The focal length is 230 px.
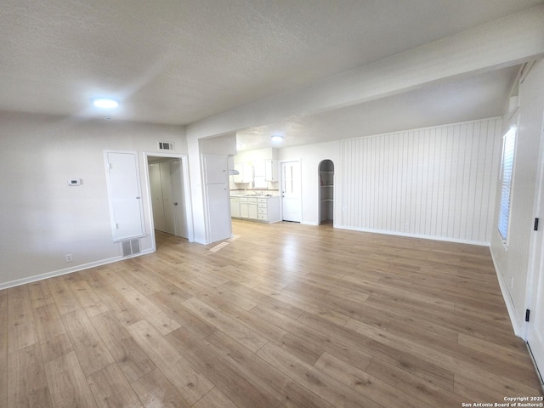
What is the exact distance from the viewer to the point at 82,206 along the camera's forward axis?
13.1 ft

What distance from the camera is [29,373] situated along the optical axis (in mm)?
1819

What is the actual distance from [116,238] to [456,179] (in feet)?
23.0

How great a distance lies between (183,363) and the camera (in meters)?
1.85

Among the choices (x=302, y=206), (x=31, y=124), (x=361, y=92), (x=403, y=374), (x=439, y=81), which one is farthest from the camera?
(x=302, y=206)

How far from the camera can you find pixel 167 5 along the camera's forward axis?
152cm

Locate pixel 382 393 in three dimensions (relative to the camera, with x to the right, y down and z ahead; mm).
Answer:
(753, 1284, 1535)

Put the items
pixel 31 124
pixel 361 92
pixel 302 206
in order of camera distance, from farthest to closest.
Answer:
pixel 302 206 → pixel 31 124 → pixel 361 92

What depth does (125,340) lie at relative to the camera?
215cm

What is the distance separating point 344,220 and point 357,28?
527cm

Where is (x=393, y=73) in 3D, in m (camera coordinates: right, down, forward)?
(1.19, -1.29, 2.23)

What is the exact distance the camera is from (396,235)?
5594 millimetres

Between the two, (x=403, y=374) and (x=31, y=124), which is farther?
(x=31, y=124)

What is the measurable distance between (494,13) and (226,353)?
3.36 m

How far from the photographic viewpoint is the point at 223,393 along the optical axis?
158cm

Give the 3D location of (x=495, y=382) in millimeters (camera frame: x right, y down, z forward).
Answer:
(1561, 1252, 1582)

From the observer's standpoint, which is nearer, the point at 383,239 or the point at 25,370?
the point at 25,370

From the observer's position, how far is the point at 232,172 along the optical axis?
6.01 m

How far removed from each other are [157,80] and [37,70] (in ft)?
3.50

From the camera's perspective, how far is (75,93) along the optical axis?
2834 millimetres

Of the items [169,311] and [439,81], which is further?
[169,311]

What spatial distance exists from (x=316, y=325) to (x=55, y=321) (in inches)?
112

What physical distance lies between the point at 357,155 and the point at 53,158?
6336mm
